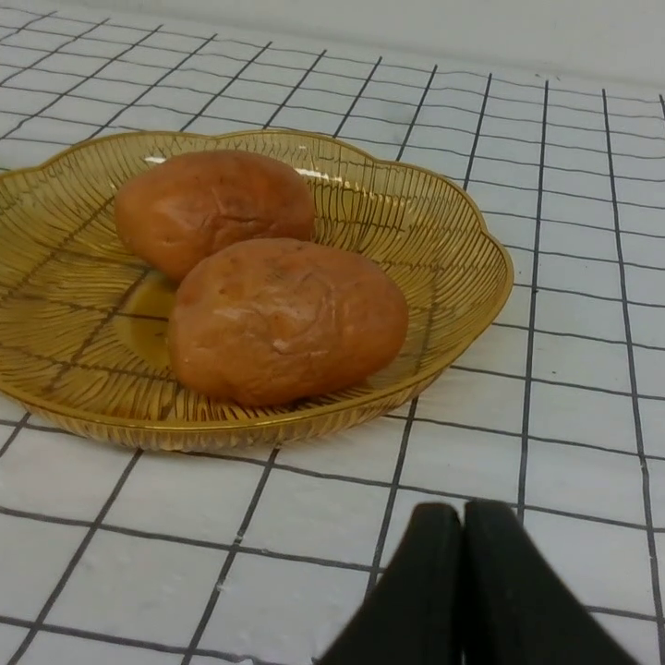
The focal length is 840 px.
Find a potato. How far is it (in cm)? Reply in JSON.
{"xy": [288, 329], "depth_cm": 31.4}
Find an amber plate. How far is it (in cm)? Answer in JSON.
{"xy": [37, 303], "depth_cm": 39.0}
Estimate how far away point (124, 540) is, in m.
0.29
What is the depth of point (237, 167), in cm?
39.6
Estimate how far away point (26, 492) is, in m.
0.30
